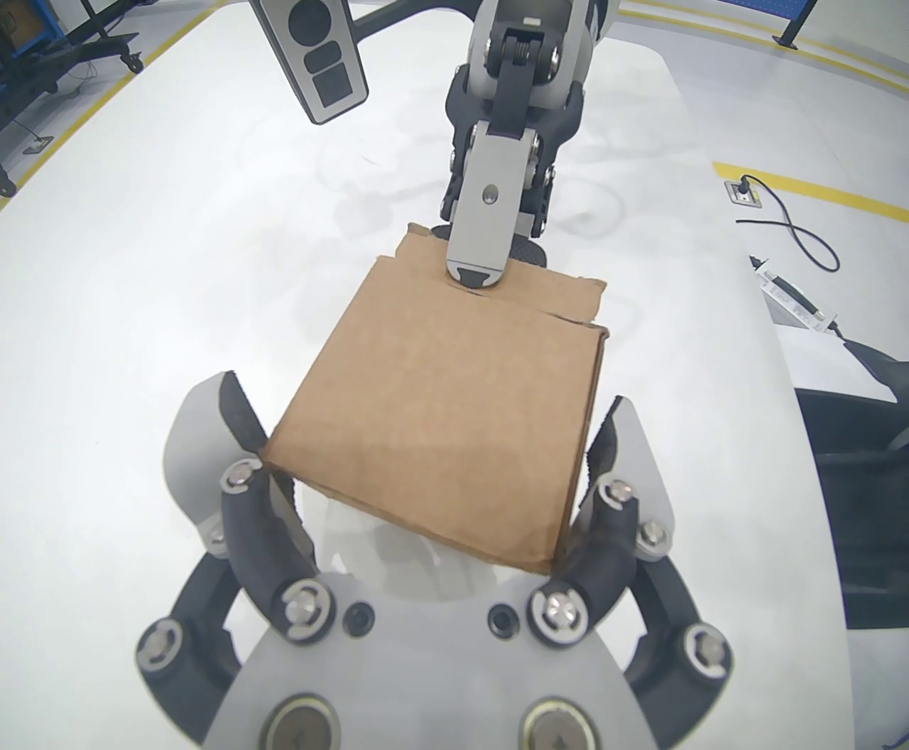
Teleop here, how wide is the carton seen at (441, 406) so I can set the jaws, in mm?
That'd be about 83 millimetres.

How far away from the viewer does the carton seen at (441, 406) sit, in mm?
Around 97 millimetres.

